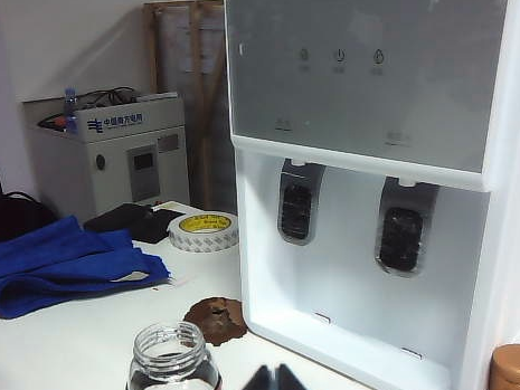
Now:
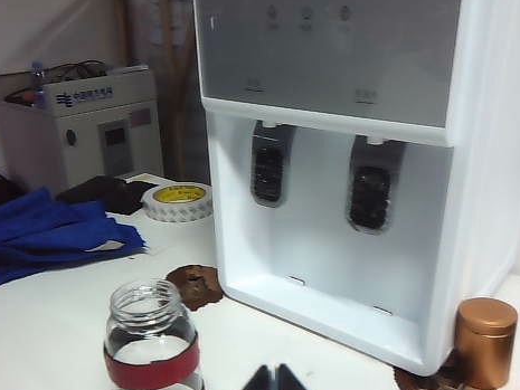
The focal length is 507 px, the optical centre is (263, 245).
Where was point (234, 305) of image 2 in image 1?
[258, 341]
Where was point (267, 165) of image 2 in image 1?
[295, 203]
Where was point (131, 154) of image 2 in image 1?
[158, 179]
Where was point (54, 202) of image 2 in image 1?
[81, 231]
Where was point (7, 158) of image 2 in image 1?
[38, 181]
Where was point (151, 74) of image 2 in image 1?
[180, 101]
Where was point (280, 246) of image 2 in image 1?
[306, 282]
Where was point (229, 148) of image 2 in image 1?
[257, 184]
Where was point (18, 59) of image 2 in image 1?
[52, 86]
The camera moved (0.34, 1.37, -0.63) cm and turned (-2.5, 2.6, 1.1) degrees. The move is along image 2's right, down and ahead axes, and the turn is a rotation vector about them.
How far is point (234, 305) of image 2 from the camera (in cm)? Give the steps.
Match in image 1: (258, 341)
Lens distortion: small
With the camera's turn undone = (258, 341) rotated by (2.5, -2.6, -1.1) degrees = (237, 319)
Disparity in y = 319 - 305 = 14 px
Pixels from centre = 319 - 245 = 74 px
Depth = (focal length * move down - pixels from centre * move ahead) / disparity = (507 * 1.37 - 74 * (-0.63)) / 14 = (694.59 - (-46.62)) / 14 = 741.21 / 14 = 52.9 cm
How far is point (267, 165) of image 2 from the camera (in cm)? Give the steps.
Match in image 1: (295, 203)
Lens distortion: small
With the camera's turn undone = (295, 203) rotated by (2.5, -2.6, -1.1) degrees = (271, 180)
Disparity in y = 180 - 165 = 15 px
Pixels from centre = 180 - 245 = -65 px
Depth = (focal length * move down - pixels from centre * move ahead) / disparity = (507 * 1.37 - (-65) * (-0.63)) / 15 = (694.59 - 40.95) / 15 = 653.64 / 15 = 43.6 cm
